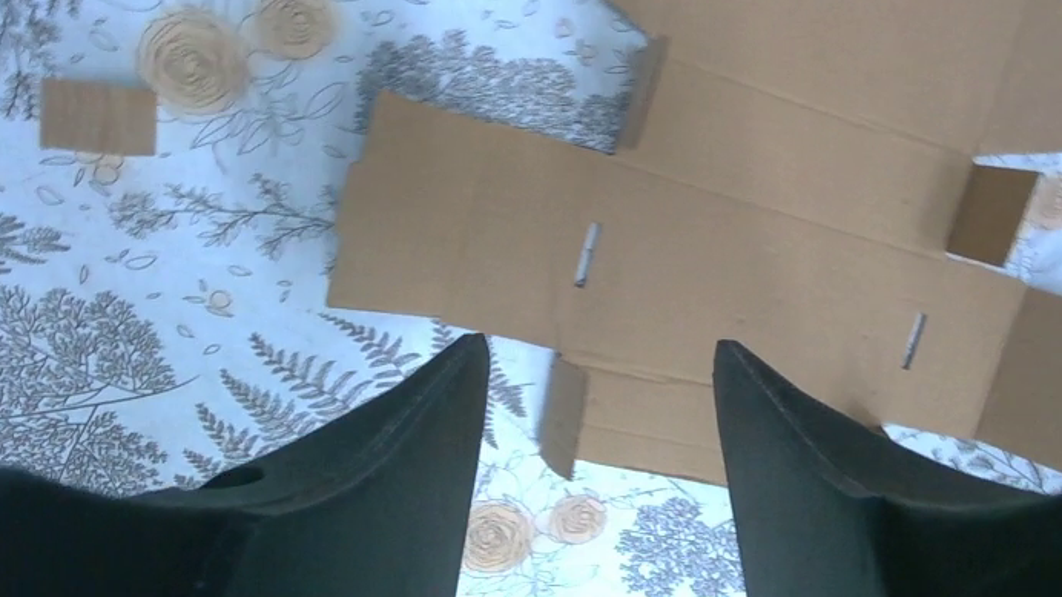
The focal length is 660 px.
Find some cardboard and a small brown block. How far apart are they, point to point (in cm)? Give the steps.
Cardboard: pixel (870, 52), depth ≈ 30.6 cm
Small brown block: pixel (97, 115), depth ≈ 22.6 cm
Difference in the image plane ≈ 30.3 cm
Depth difference = 30.6 - 22.6 = 8.0 cm
Total distance = sqrt(difference in the image plane^2 + depth difference^2) = sqrt(30.3^2 + 8.0^2) = 31.3 cm
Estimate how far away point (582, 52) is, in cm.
28.1
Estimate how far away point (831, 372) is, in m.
0.331
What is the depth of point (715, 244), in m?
0.306
